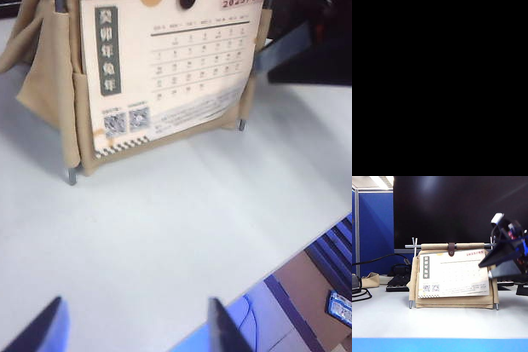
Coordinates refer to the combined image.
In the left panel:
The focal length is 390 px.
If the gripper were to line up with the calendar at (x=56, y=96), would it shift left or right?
left
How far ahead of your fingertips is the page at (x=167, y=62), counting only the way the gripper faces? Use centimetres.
approx. 20.9 centimetres
